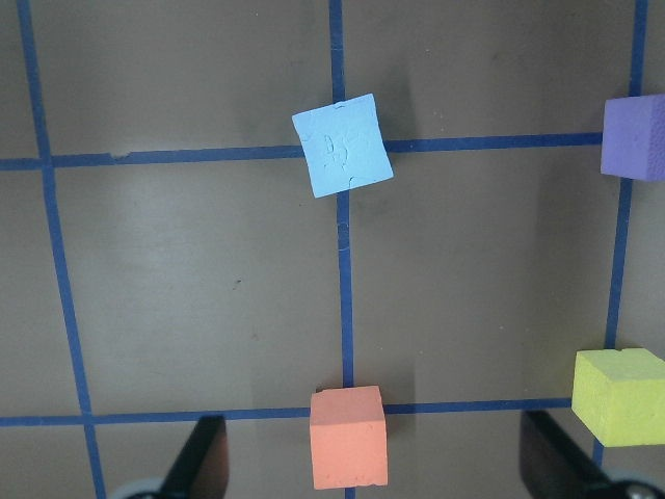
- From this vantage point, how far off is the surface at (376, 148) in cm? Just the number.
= 34.0
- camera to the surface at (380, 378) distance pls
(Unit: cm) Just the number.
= 44.5
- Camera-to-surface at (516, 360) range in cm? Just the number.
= 44.1
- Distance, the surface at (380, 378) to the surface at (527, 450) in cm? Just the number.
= 31.1
